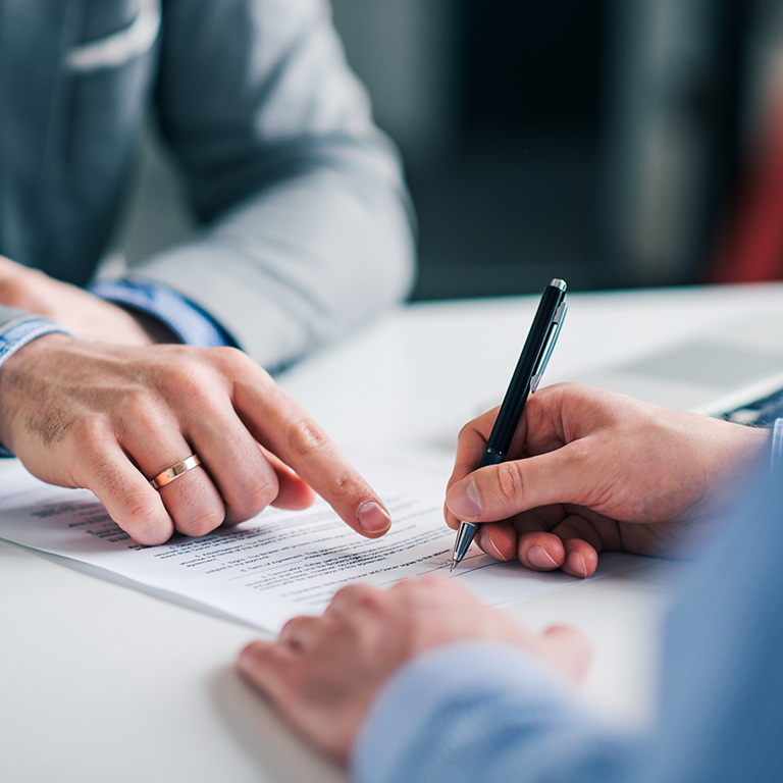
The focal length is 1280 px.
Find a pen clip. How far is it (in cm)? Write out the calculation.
Position in the image: (549, 346)
Endpoints: (531, 394), (564, 300)
Apparent size = √((564 - 531)² + (394 - 300)²) = 100 px
Physical size ≈ 4.2 cm
Distance = focal length × physical size / apparent size = 1280 × 4.2 / 100 = 53.8 cm
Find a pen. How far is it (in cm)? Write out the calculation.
Position in the image: (520, 390)
Endpoints: (451, 568), (563, 280)
Apparent size = √((563 - 451)² + (568 - 280)²) = 309 px
Physical size ≈ 13.0 cm
Distance = focal length × physical size / apparent size = 1280 × 13.0 / 309 = 53.9 cm
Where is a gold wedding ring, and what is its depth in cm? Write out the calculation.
Position in the image: (175, 471)
Endpoints: (152, 485), (198, 458)
Apparent size = √((198 - 152)² + (485 - 458)²) = 53 px
Physical size ≈ 2.3 cm
Distance = focal length × physical size / apparent size = 1280 × 2.3 / 53 = 55.5 cm
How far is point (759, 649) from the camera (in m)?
0.35
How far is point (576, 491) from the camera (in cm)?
51.9
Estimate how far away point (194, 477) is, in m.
0.55
